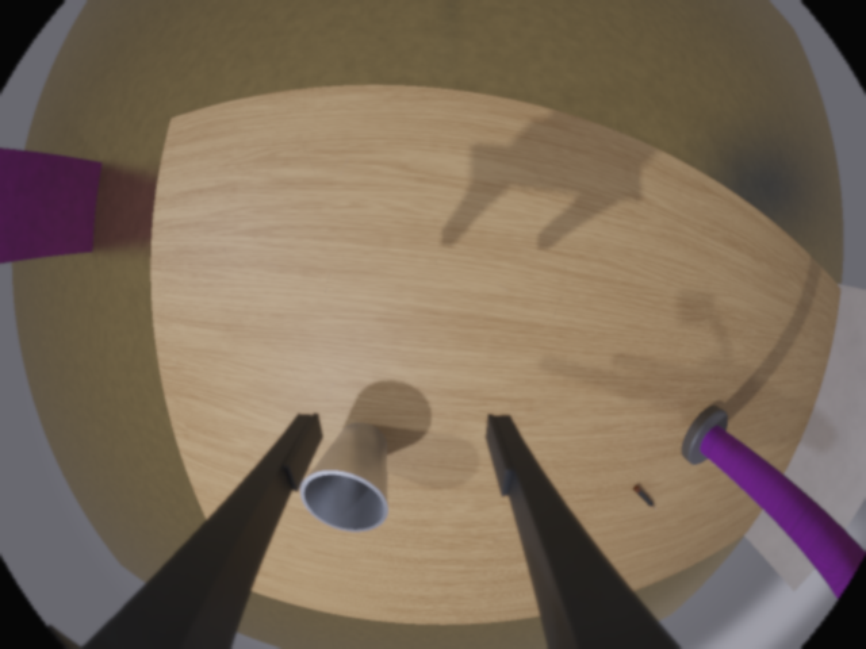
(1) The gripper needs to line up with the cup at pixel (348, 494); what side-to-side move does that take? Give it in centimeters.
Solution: left: 6.3 centimeters
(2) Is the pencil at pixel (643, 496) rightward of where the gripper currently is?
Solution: yes
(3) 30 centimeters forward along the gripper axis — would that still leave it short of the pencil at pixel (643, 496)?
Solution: no
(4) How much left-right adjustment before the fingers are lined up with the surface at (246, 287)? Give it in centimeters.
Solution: left: 15.8 centimeters
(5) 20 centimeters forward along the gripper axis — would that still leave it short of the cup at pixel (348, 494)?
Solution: no
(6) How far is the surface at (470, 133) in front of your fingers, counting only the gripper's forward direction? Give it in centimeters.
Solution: 16.1 centimeters
